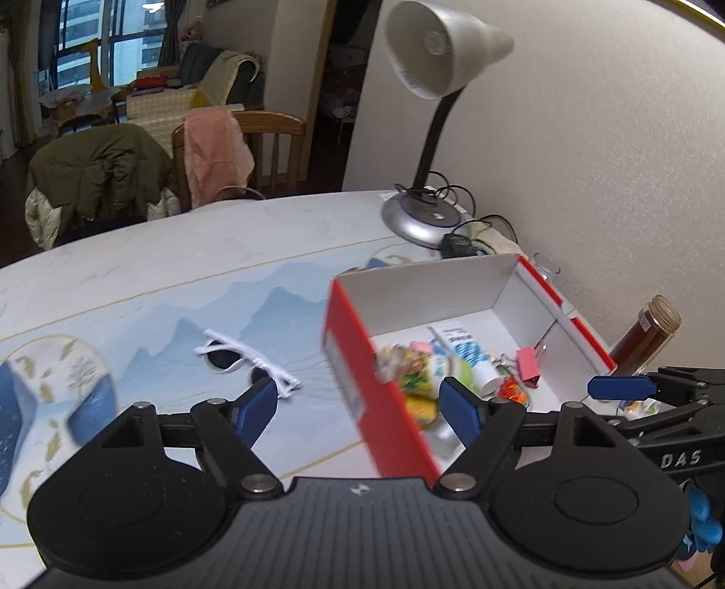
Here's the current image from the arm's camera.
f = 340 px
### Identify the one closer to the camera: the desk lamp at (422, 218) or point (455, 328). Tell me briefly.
Between the desk lamp at (422, 218) and point (455, 328), the lens is nearest to point (455, 328).

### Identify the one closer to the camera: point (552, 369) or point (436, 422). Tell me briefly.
Between point (552, 369) and point (436, 422), the lens is nearest to point (436, 422).

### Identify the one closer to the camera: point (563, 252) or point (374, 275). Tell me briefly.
Between point (563, 252) and point (374, 275), the lens is nearest to point (374, 275).

